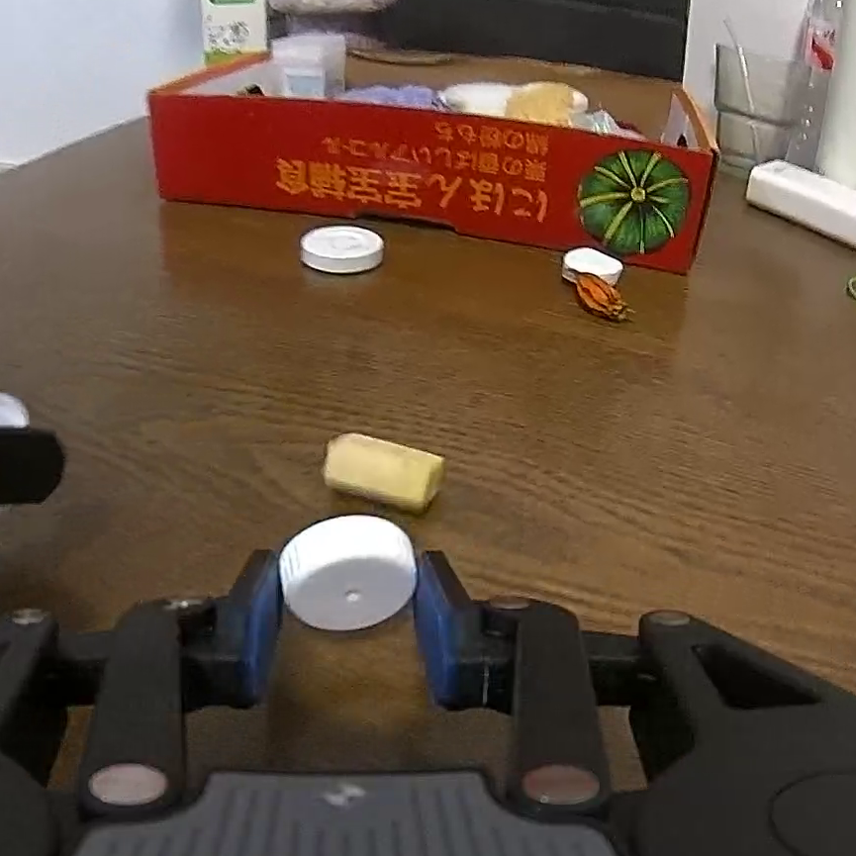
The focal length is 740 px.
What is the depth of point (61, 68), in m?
0.964
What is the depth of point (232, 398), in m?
0.274
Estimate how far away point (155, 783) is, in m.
0.056
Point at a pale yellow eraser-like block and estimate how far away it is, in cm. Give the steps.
Position in the image: (384, 470)
Edges: (324, 458), (438, 488)
Span in pixels = √((438 − 324)² + (488 − 458)²) = 118 px
Actual span ≈ 3.6 cm
Depth = focal length × actual span / span in pixels = 740 × 3.6 / 118 = 22.6 cm
